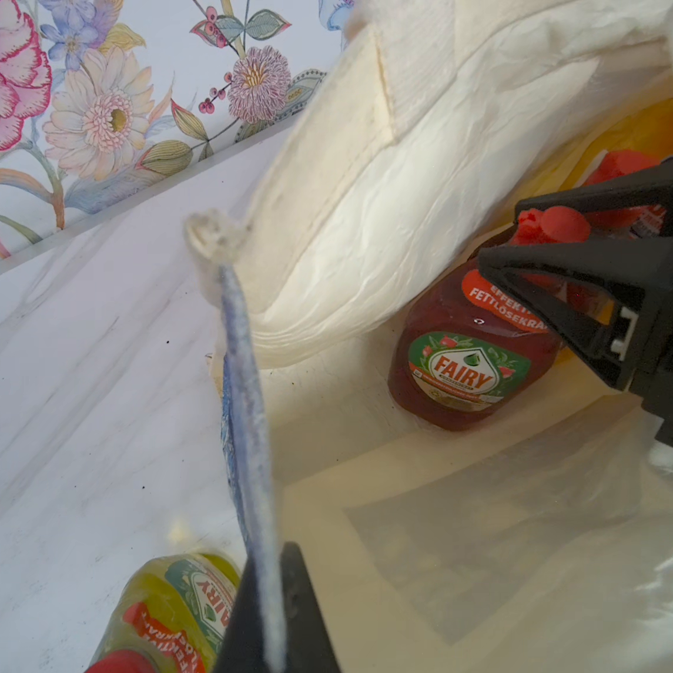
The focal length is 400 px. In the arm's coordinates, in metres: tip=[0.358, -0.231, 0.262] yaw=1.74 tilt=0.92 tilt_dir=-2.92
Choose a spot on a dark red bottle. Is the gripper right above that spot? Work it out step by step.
Dark red bottle: pixel (471, 359)
Spot straight below the gripper: (298, 553)
Error right in the picture ≈ 0.107 m
Error up in the picture ≈ 0.098 m
Picture right, in the arm's axes = (cos(yaw), sin(yaw)) = (cos(1.74), sin(1.74)) = (-0.168, 0.986)
Picture up, in the arm's axes = (-sin(yaw), cos(yaw)) = (-0.986, -0.168)
Move = error right × picture right + error up × picture up = 0.107 × (-0.168, 0.986) + 0.098 × (-0.986, -0.168) = (-0.115, 0.089) m
New position = tip + move = (0.358, -0.231) + (-0.115, 0.089) = (0.243, -0.142) m
Distance to move = √((-0.115)² + 0.089²) = 0.145 m
Lined up (within 0.02 m)? 0.145 ≥ 0.02, so no
